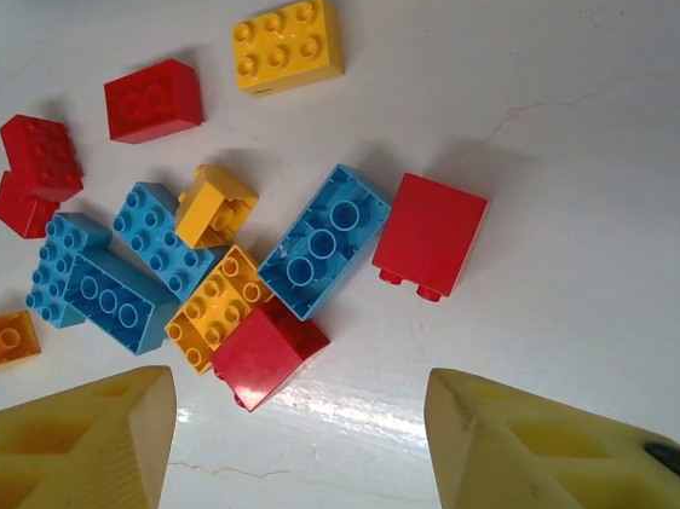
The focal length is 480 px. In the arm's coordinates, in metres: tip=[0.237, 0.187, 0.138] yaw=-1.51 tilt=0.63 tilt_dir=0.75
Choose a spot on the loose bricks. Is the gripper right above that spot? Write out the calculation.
Loose bricks: at (326, 239)
Where the gripper would land: (420, 300)
Offset right in the picture ≈ -0.037 m
Offset up in the picture ≈ 0.026 m
Picture right, in the arm's axes = (cos(yaw), sin(yaw)) = (cos(-1.51), sin(-1.51)) = (0.061, -0.998)
Picture up, in the arm's axes = (-sin(yaw), cos(yaw)) = (0.998, 0.061)
Move = offset right · picture right + offset up · picture up = -0.037 · (0.061, -0.998) + 0.026 · (0.998, 0.061) = (0.024, 0.039) m
Target = tip + move = (0.237, 0.187) + (0.024, 0.039) = (0.261, 0.226) m
Length of the move = √(0.024² + 0.039²) = 0.046 m
Lined up (within 0.02 m)? 0.046 ≥ 0.02, so no
